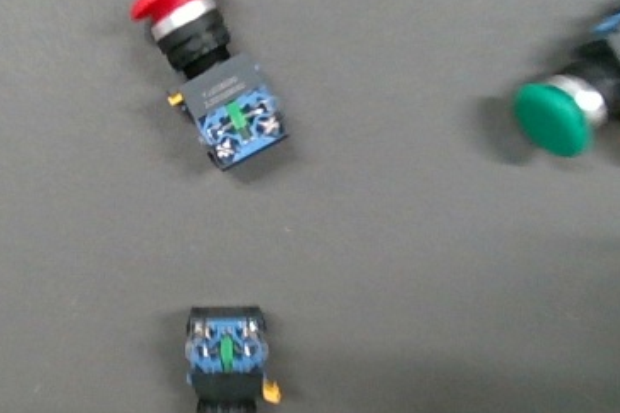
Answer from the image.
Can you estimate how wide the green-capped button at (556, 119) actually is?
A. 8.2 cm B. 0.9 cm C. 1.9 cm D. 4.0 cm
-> D. 4.0 cm
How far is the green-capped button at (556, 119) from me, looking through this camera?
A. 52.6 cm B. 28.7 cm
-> B. 28.7 cm
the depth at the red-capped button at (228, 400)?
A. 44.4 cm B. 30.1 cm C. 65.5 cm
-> B. 30.1 cm
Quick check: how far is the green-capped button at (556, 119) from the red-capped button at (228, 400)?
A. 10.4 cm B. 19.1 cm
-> B. 19.1 cm
